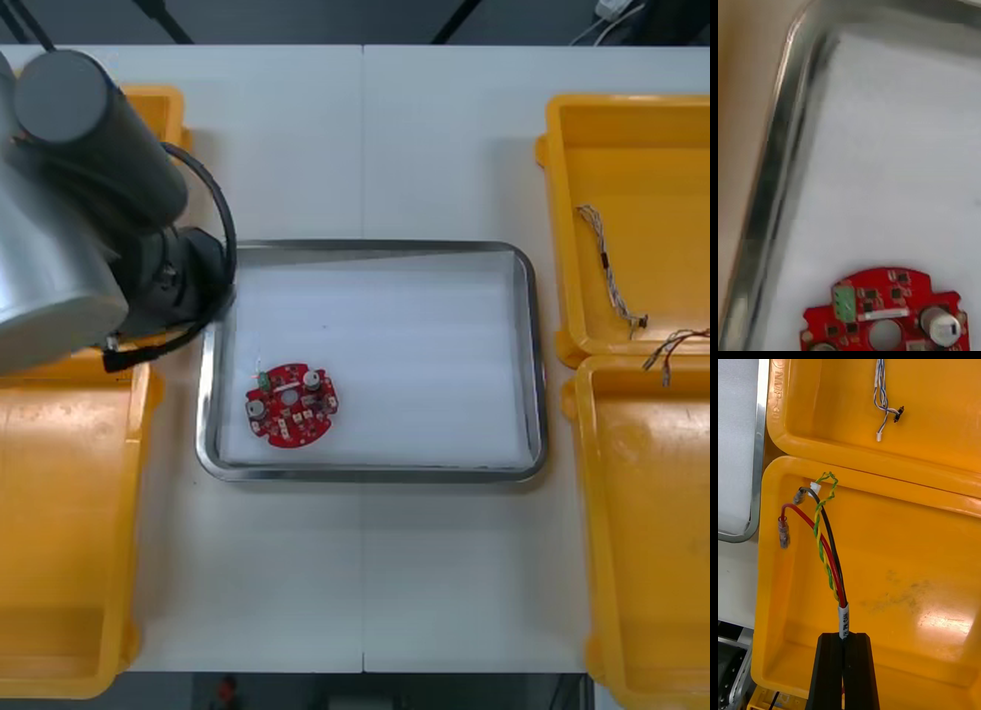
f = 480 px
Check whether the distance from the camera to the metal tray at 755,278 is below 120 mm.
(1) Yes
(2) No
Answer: 2
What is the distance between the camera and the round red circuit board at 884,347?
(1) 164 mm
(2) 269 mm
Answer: 2
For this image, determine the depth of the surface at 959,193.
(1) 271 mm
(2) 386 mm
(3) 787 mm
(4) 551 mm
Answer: 1
